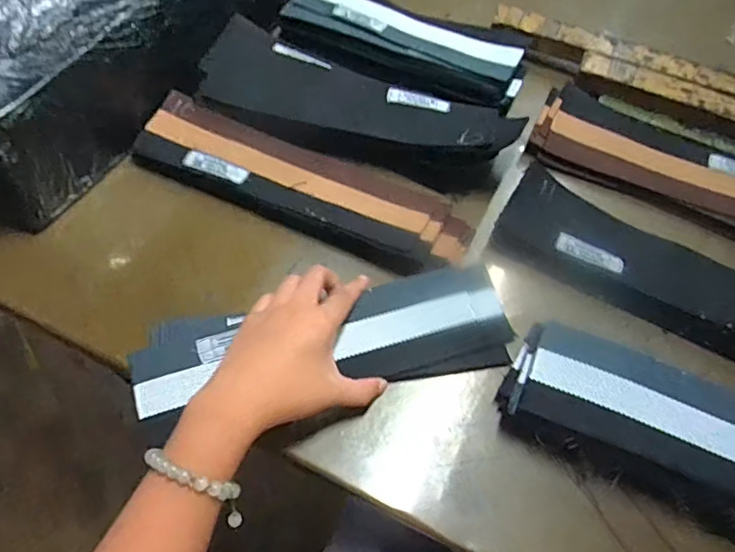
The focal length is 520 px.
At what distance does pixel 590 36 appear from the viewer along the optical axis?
60.5 cm

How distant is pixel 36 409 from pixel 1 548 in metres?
0.249

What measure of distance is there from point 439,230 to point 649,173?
0.242 meters

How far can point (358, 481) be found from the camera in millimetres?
391

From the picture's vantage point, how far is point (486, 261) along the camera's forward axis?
1.561 ft

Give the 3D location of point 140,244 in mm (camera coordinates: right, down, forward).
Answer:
(-202, -28, 482)

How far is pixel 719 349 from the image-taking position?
0.444 meters

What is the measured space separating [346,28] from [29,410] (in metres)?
0.989

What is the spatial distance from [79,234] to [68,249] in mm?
17

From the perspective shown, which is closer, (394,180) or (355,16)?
(394,180)

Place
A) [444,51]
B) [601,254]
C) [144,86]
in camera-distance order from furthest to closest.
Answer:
1. [444,51]
2. [144,86]
3. [601,254]

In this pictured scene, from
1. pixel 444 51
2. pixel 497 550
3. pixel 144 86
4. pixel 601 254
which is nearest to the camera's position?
pixel 497 550

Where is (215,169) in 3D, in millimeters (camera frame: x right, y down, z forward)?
(-143, -101, 506)

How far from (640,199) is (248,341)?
0.420m

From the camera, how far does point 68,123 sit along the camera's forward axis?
0.464 meters

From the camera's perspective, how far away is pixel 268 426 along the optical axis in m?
0.343

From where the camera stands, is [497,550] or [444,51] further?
[444,51]

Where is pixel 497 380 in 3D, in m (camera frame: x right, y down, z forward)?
(0.108, 0.087, 0.428)

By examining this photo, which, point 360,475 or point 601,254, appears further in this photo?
point 601,254

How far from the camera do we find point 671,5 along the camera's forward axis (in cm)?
71.2

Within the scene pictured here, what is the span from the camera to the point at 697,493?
1.147ft

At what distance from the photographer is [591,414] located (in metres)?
0.366

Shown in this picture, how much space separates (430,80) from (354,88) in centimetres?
9.2
